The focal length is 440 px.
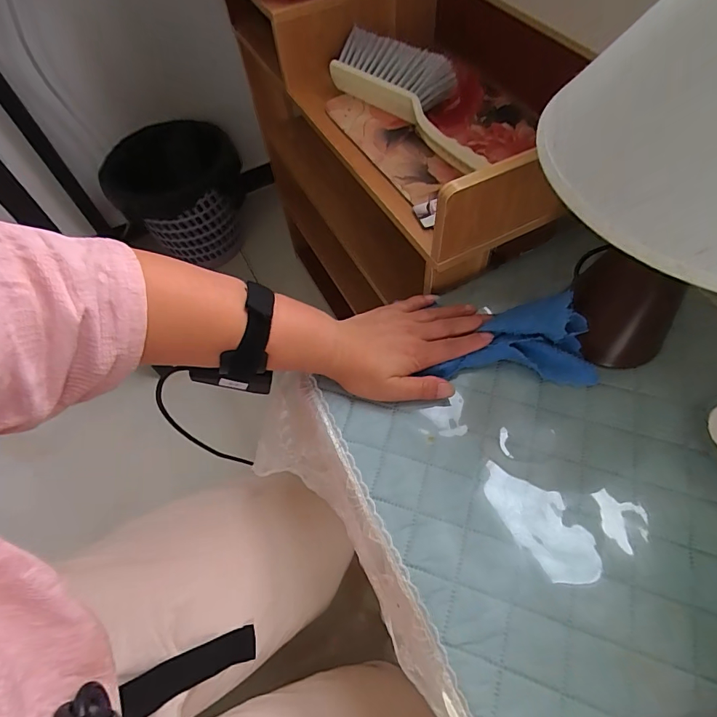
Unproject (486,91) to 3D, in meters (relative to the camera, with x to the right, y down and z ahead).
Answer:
(0.155, -0.323, 0.535)

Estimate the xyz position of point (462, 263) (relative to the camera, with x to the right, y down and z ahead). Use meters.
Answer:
(0.100, -0.091, 0.424)

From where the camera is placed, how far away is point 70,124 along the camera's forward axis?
3.114 ft

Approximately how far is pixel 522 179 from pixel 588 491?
0.260m

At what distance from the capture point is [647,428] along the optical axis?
364 mm

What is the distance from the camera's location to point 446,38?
63.8 centimetres

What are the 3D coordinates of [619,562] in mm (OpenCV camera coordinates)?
(186, 146, 315)

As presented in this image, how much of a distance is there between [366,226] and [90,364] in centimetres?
67.6

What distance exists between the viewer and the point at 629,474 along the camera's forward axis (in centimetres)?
34.6

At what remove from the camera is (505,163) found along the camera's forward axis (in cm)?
35.6

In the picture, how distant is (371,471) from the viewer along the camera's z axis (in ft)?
1.179

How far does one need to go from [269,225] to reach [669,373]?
1.258 metres

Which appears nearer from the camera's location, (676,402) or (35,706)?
(35,706)

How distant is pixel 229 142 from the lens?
1.017 meters

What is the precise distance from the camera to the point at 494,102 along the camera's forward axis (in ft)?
1.762

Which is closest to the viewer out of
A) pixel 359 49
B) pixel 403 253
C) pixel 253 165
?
pixel 359 49

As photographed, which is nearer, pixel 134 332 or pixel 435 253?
pixel 134 332

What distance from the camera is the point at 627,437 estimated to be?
36.2 cm

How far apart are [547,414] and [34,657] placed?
0.385m

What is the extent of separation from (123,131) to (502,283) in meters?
1.014

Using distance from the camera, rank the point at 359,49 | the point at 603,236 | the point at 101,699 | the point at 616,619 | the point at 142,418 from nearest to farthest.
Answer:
1. the point at 603,236
2. the point at 101,699
3. the point at 616,619
4. the point at 359,49
5. the point at 142,418

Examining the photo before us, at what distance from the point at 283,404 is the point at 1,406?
0.223 meters
